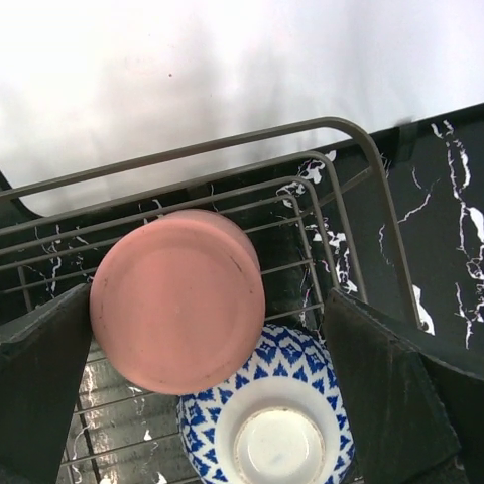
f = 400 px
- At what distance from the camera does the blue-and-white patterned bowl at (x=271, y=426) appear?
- From where the picture was taken, the blue-and-white patterned bowl is about 206 mm away.
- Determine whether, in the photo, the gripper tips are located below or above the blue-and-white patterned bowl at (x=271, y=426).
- The gripper tips appear above the blue-and-white patterned bowl at (x=271, y=426) in the photo.
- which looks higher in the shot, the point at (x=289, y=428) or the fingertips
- The fingertips are higher in the shot.
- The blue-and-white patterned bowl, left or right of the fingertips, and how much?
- Centering the tool tip on the blue-and-white patterned bowl calls for a sideways translation of 33 mm to the right.
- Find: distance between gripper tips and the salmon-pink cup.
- The salmon-pink cup sits 20 mm from the gripper's fingertips.
